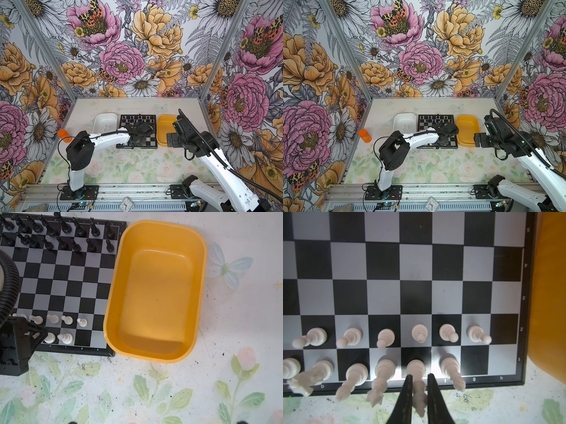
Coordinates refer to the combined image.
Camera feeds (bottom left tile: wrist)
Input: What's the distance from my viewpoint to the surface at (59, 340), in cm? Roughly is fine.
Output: I'd estimate 34 cm.
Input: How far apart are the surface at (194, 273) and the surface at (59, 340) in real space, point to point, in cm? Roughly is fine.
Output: Roughly 31 cm.
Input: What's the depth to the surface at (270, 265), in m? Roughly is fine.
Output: It's about 0.36 m away.
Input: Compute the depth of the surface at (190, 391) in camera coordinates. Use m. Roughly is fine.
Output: Around 0.30 m.
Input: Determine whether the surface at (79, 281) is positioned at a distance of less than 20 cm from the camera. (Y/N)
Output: N
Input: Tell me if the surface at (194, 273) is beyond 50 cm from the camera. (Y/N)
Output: N
